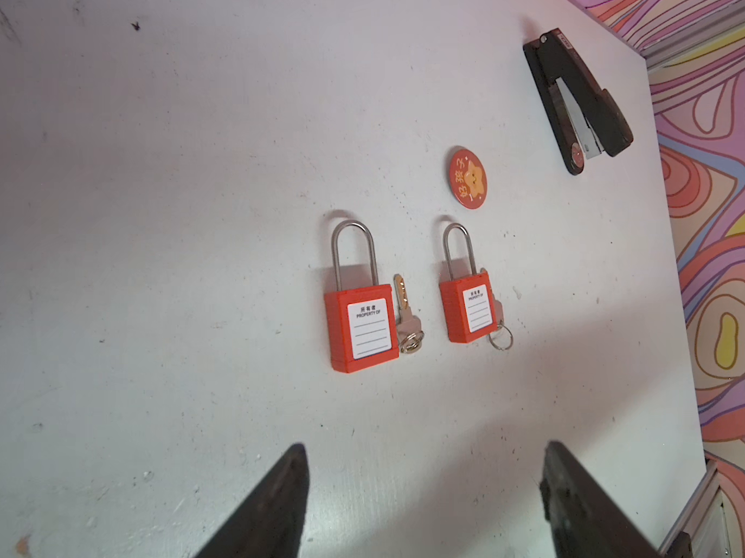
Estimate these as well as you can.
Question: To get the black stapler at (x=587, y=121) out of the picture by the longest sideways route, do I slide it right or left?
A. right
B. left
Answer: B

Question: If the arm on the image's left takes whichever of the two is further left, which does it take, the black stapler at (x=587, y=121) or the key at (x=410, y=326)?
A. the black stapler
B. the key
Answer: B

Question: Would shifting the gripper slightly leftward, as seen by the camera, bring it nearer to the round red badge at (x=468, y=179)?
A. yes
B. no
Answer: B

